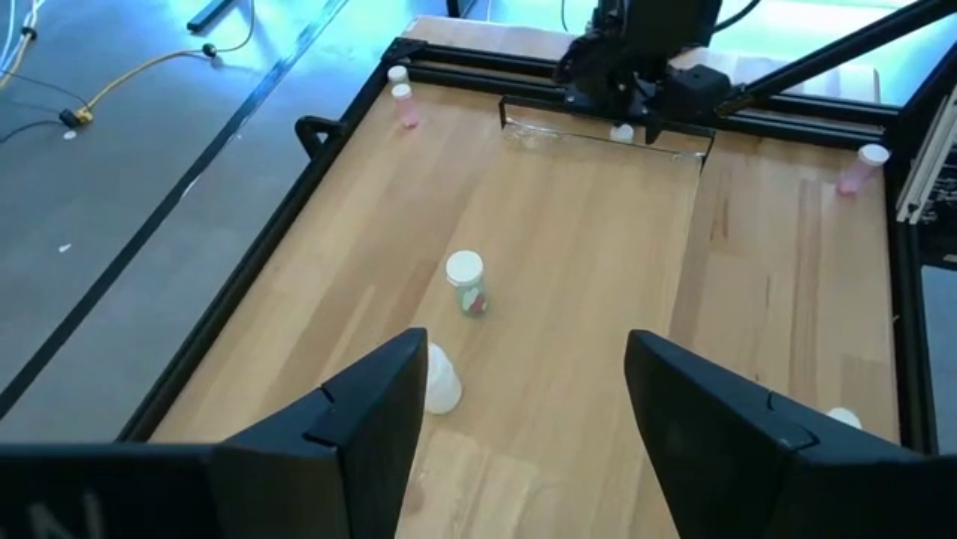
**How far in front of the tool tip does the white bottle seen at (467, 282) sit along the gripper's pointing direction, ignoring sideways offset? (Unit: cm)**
22.1 centimeters from the fingertips.

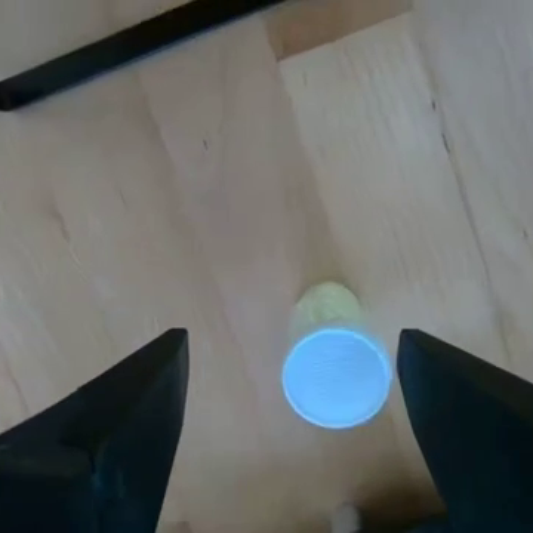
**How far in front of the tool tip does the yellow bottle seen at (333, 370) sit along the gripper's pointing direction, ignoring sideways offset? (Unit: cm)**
0.6 centimeters from the fingertips.

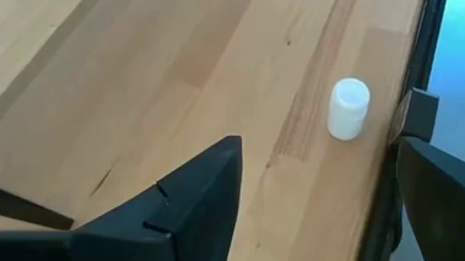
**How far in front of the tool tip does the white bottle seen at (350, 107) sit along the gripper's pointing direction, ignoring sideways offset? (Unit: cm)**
20.7 centimeters from the fingertips.

